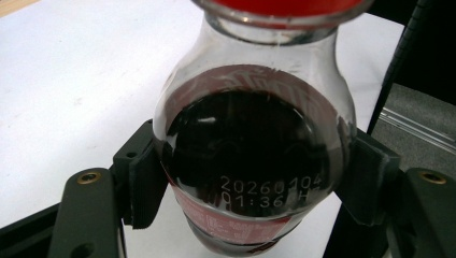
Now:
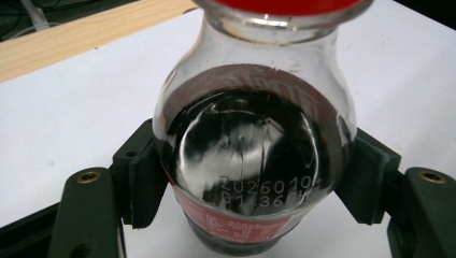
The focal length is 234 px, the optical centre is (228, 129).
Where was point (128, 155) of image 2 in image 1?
on the gripper
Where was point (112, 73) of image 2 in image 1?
out of view
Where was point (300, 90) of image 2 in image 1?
moved
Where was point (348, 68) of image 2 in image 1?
[174, 13]
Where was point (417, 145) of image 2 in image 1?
hidden
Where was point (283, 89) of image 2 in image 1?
moved
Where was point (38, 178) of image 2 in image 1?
out of view
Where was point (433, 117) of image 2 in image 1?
hidden
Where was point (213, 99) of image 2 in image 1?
moved
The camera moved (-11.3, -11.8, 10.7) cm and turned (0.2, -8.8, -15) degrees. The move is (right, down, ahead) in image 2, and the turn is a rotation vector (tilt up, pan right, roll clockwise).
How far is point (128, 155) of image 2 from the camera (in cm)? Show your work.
In image 1: it moves with the camera, so can't triangulate
Depth ~ 7.6 cm
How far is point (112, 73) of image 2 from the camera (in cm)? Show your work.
In image 1: out of view, so can't triangulate
Depth ~ 23.1 cm
